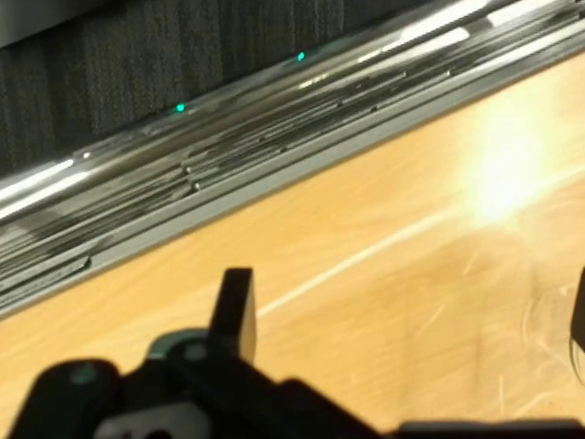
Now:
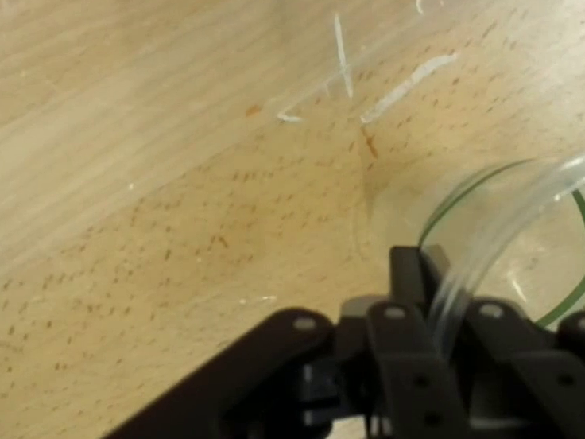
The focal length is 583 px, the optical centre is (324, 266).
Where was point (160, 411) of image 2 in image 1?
on the gripper
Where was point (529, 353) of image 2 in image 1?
on the gripper
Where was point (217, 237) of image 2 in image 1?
out of view
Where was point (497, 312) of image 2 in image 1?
out of view
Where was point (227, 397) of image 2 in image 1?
on the gripper
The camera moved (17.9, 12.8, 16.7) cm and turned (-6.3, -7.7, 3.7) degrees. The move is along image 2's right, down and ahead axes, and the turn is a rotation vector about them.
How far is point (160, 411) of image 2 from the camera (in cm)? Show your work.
Same point in image 1: it moves with the camera, so can't triangulate
Depth ≈ 9.4 cm
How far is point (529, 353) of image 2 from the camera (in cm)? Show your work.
Same point in image 1: it moves with the camera, so can't triangulate
Depth ≈ 10.7 cm
